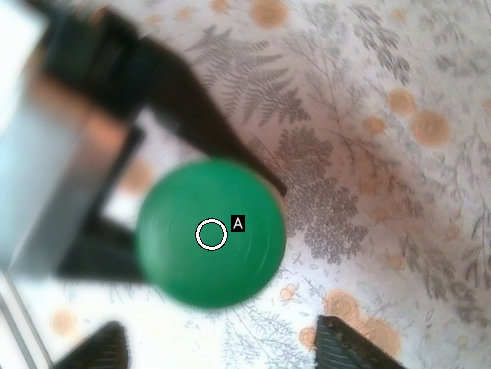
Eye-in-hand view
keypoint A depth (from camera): 3 in.
